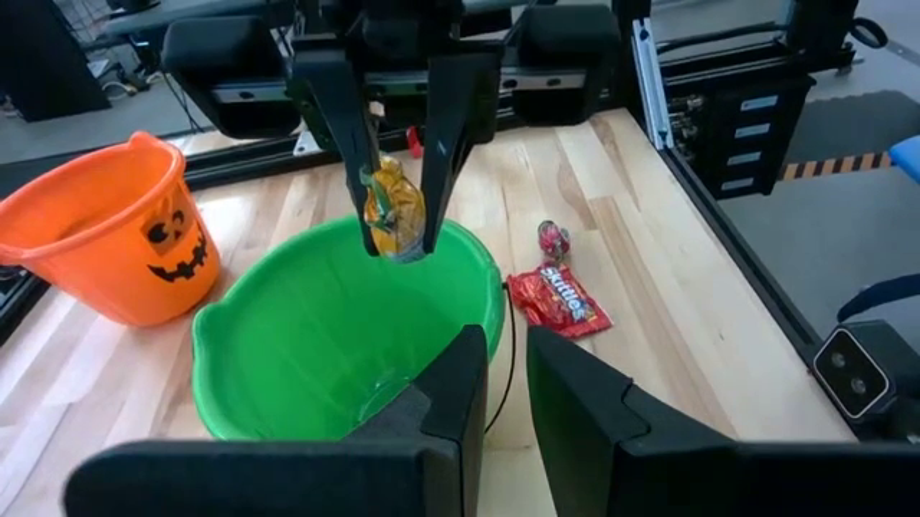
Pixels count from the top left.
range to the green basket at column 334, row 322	33.3 cm.
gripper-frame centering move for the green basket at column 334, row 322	Left 10.4 cm and down 9.8 cm.
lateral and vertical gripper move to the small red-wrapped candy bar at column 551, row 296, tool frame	Right 6.0 cm and down 10.1 cm.
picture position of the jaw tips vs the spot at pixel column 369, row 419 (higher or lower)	Higher.
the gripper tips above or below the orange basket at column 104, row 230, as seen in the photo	Below.
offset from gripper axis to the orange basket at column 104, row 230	Left 28.9 cm and down 4.2 cm.
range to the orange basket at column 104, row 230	35.5 cm.
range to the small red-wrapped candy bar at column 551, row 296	38.3 cm.
